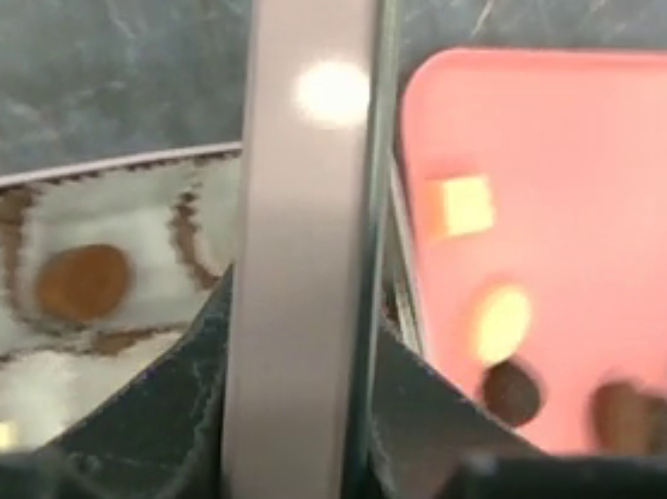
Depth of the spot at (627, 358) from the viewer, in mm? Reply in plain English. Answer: From where the picture was taken, the spot at (627, 358) is about 454 mm away.
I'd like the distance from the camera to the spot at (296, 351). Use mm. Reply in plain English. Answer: The spot at (296, 351) is at a depth of 78 mm.
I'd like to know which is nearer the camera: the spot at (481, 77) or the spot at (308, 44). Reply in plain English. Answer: Of the spot at (481, 77) and the spot at (308, 44), the shallower in depth is the spot at (308, 44).
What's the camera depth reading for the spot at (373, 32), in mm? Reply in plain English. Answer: The depth at the spot at (373, 32) is 71 mm.
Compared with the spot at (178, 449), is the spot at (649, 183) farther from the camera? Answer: Yes.
